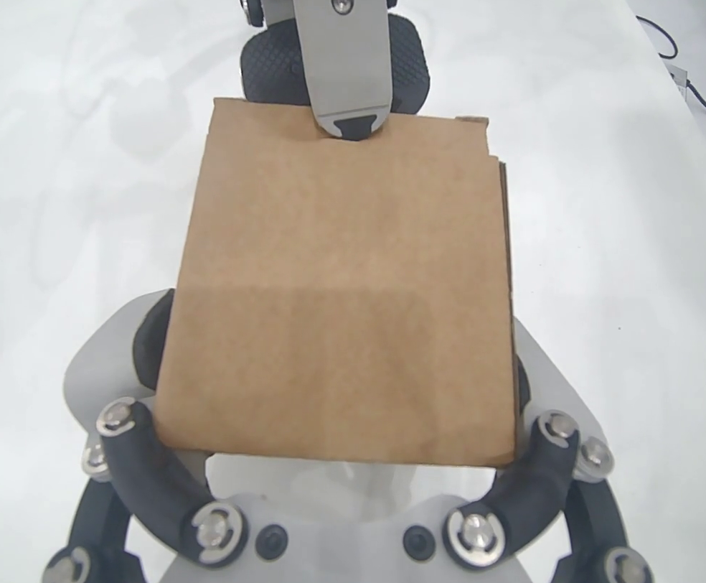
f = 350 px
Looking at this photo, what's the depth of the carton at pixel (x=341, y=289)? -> 8 cm
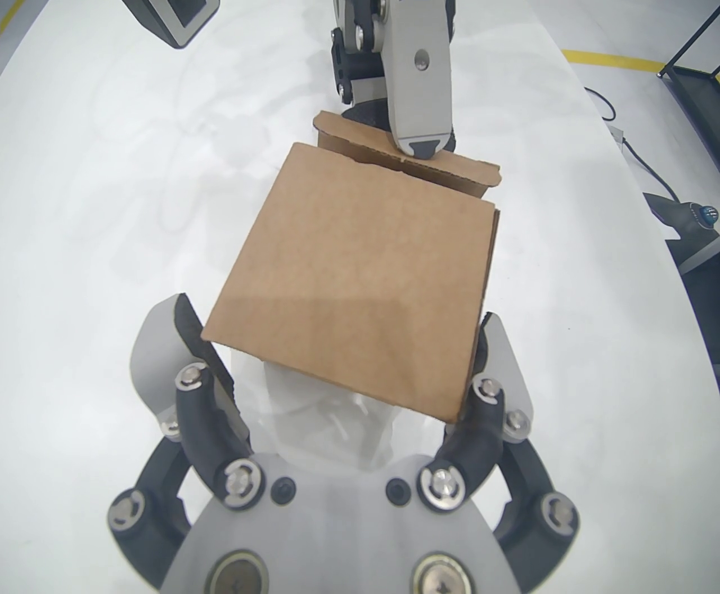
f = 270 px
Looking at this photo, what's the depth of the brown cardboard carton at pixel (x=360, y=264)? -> 9 cm
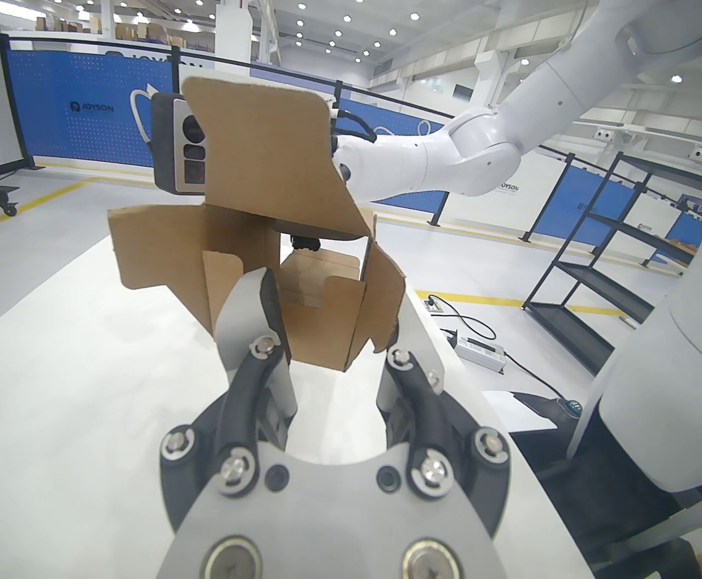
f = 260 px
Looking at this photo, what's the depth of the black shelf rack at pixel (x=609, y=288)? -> 145 cm
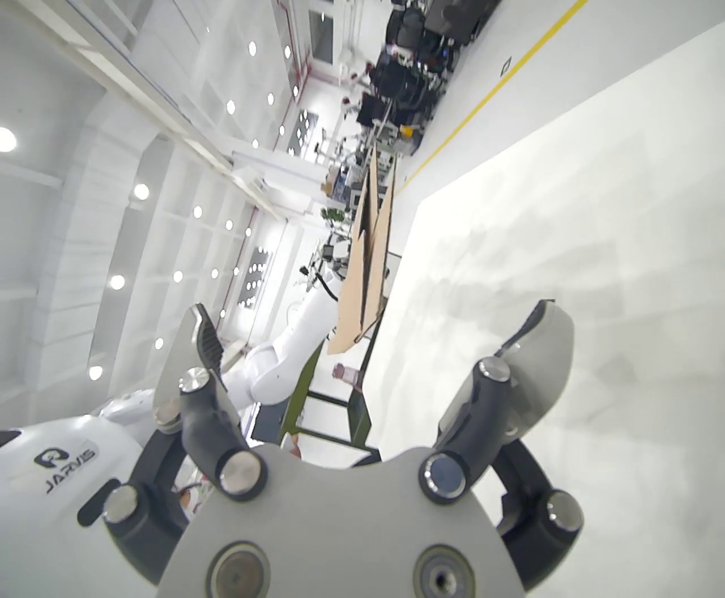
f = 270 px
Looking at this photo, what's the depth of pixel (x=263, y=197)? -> 637 cm
